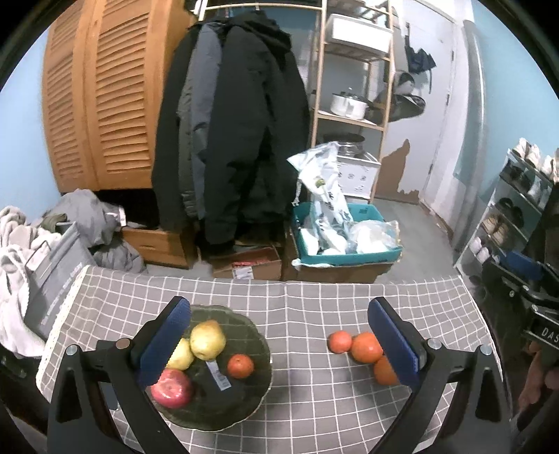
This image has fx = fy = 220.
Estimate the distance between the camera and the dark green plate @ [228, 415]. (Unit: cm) The distance between the lens and the dark green plate @ [228, 415] is 25.6 centimetres.
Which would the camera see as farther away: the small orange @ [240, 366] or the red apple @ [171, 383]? Given the small orange @ [240, 366] and the red apple @ [171, 383], the farther one from the lens is the small orange.
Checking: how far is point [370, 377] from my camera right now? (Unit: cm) From where the picture was taken, point [370, 377] is about 32.1 centimetres away.
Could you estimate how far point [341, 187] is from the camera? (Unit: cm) The distance between the camera and point [341, 187] comes out to 82.4 centimetres.
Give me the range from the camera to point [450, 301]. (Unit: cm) In camera coordinates, point [450, 301] has a depth of 44.8 centimetres.
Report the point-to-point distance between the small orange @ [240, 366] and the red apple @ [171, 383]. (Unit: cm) The actual distance between the small orange @ [240, 366] and the red apple @ [171, 383] is close to 12.0 centimetres.
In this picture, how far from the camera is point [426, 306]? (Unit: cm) In this image, the depth of point [426, 306] is roughly 44.8 centimetres.
